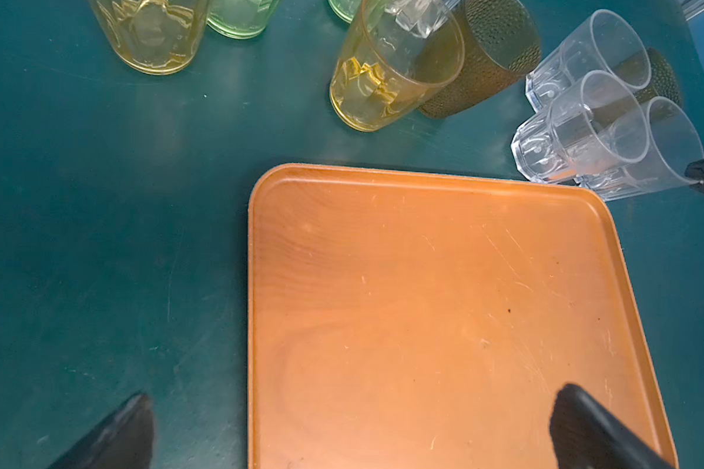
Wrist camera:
The separation between the fingertips and the orange tray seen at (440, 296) measures 236 millimeters.
